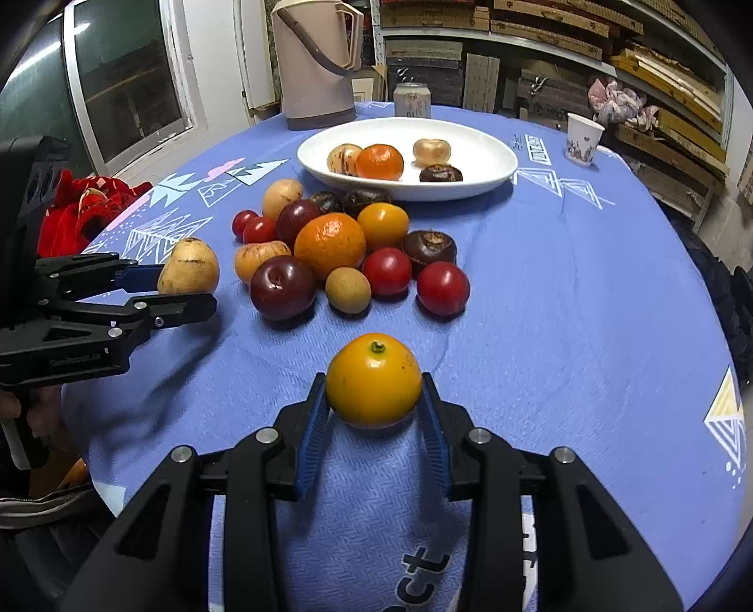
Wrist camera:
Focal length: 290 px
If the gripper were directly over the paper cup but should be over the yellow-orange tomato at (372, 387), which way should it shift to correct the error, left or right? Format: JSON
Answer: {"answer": "left"}
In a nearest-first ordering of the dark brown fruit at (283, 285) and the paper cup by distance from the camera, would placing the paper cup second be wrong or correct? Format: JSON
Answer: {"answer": "correct"}
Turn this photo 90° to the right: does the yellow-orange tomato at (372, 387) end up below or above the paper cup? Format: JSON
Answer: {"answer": "above"}
